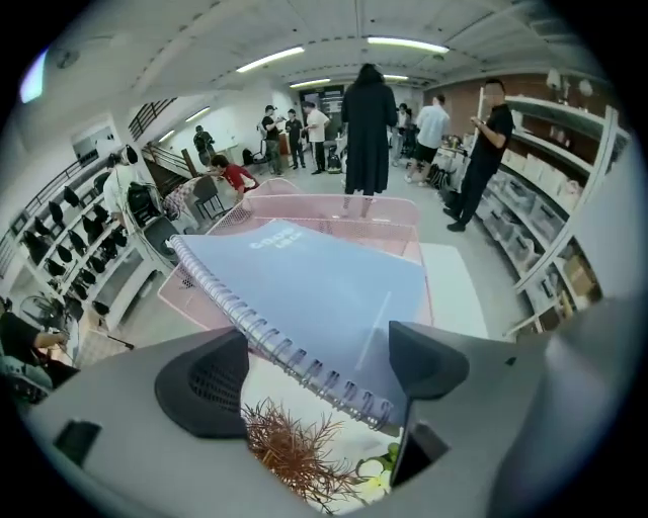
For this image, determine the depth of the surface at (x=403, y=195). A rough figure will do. around 93in
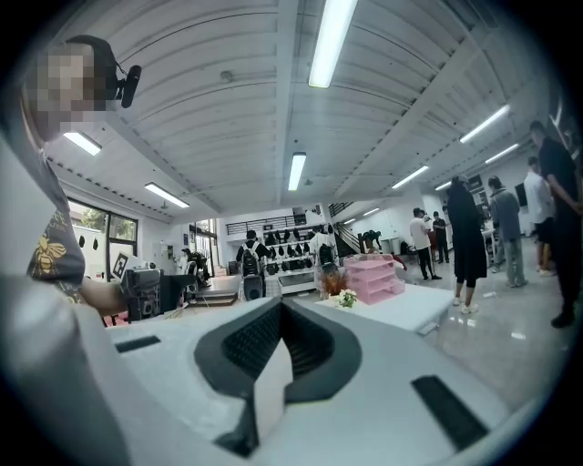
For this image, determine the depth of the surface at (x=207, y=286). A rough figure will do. around 201in
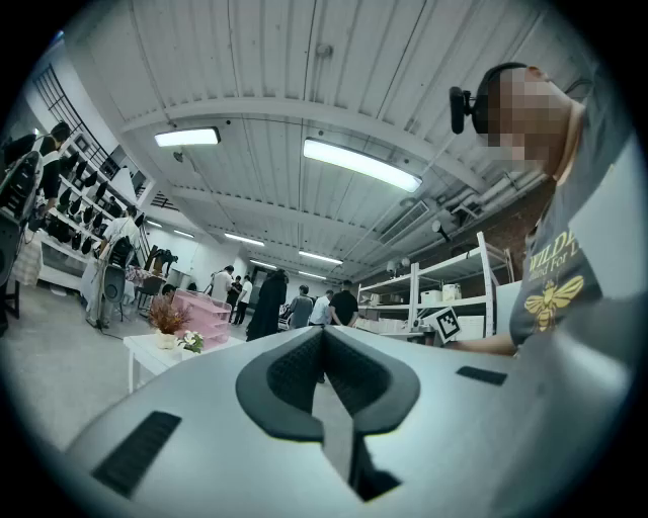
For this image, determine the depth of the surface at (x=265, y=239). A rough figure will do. around 184in
